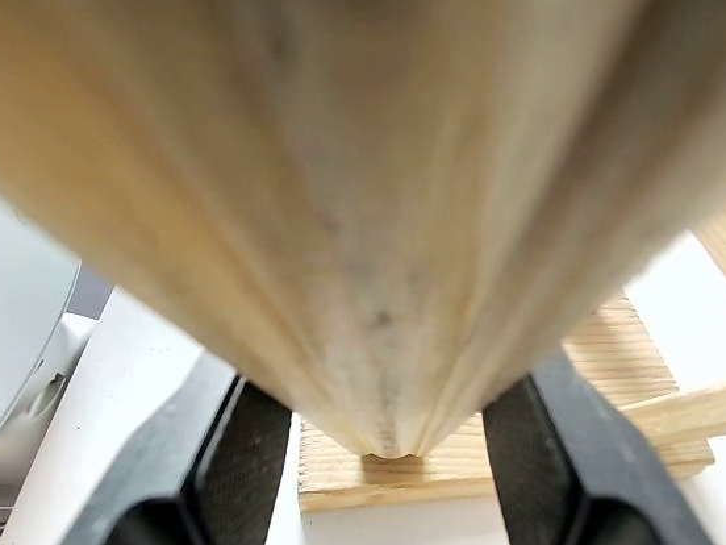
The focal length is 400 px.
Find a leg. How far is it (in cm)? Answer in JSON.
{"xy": [383, 181], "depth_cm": 3.8}
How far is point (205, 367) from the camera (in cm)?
7.0
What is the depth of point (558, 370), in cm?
6.9
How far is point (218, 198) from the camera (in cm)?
3.9
